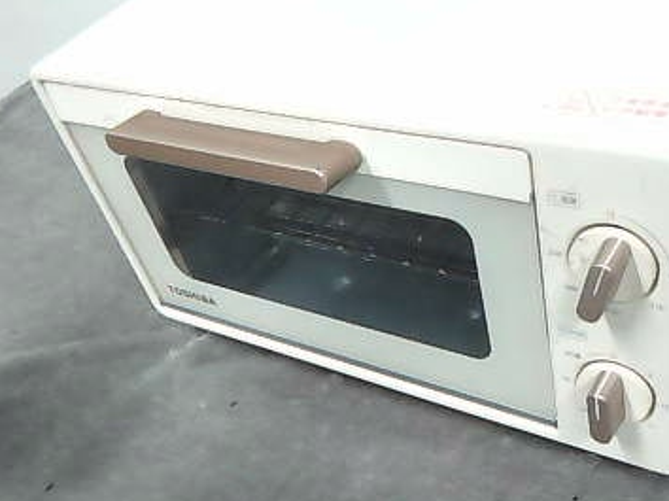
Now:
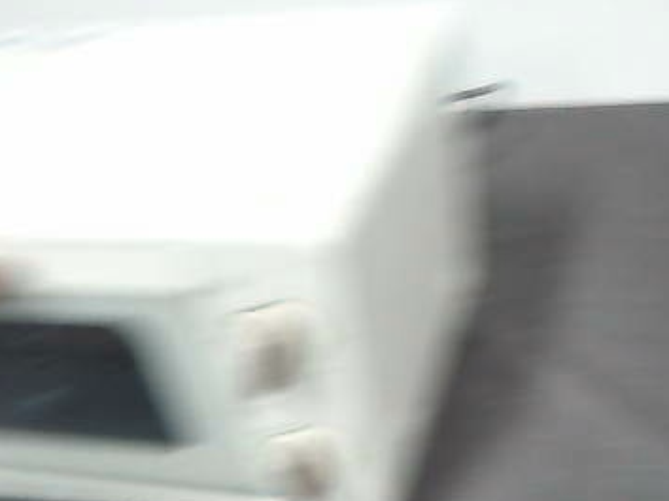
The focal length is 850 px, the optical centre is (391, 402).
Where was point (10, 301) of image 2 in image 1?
[359, 181]
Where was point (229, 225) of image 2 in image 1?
[599, 134]
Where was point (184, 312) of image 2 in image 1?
[520, 219]
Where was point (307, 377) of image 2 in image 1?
[635, 309]
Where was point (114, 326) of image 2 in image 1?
[449, 221]
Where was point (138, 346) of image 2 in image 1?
[468, 246]
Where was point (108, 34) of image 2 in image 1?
out of view
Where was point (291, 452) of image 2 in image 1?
[598, 383]
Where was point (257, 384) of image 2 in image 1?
[581, 307]
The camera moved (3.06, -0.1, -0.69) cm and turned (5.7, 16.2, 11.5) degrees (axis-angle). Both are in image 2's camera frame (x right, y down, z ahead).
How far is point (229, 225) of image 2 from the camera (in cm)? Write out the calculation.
Same point in image 1: (599, 134)
Lens distortion: small
With the camera's turn undone = (599, 134) rotated by (-5.7, -16.2, -11.5) degrees = (307, 218)
Shift in x = 307 - 229 = 78 px
Pixels from centre = 307 - 391 = -84 px
Depth = (focal length * move right - pixels from centre * move ahead) / shift = (850 * 3.06 - (-84) * (-0.69)) / 78 = (2601 - 57.96) / 78 = 2543.04 / 78 = 32.6 cm
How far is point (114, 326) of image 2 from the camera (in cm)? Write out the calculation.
Same point in image 1: (449, 221)
Lens distortion: small
With the camera's turn undone = (449, 221) rotated by (-5.7, -16.2, -11.5) degrees = (179, 321)
Shift in x = 179 - 114 = 65 px
Pixels from centre = 179 - 391 = -212 px
Depth = (focal length * move right - pixels from centre * move ahead) / shift = (850 * 3.06 - (-212) * (-0.69)) / 65 = (2601 - 146.28) / 65 = 2454.72 / 65 = 37.8 cm
